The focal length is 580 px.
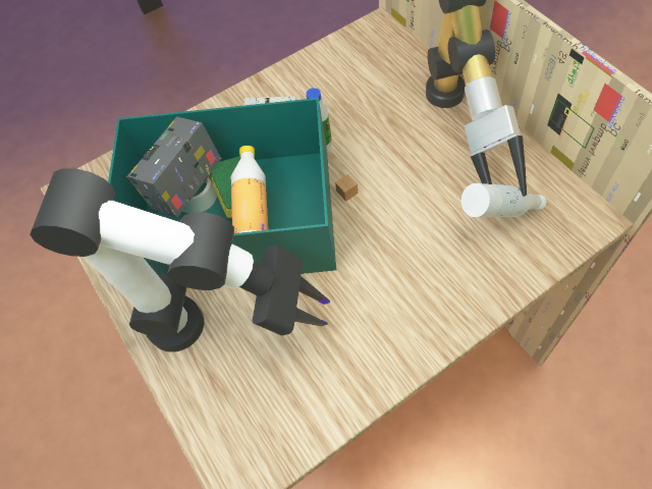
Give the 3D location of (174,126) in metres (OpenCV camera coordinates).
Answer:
(-0.289, -0.226, 1.133)

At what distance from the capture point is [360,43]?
4.800 ft

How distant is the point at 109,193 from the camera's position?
790 mm

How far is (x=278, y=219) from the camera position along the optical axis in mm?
1222

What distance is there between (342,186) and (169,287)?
40.8 cm

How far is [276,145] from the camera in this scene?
1267 mm

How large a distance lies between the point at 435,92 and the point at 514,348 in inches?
40.58

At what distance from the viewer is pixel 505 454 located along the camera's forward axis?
5.865 feet

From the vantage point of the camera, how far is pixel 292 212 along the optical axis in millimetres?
1227

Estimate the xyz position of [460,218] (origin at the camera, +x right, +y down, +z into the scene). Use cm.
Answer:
(27.8, -5.4, 118.2)

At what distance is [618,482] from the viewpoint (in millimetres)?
1713

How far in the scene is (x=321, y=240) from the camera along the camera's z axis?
3.441ft

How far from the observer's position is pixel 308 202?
4.056ft

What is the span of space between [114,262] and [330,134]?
598 millimetres

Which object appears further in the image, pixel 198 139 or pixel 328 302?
pixel 198 139

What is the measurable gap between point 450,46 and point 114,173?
2.296 ft

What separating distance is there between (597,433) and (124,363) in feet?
5.24

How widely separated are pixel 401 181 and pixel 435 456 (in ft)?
3.28

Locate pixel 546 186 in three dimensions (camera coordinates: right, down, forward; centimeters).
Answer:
(46.6, -12.2, 119.9)
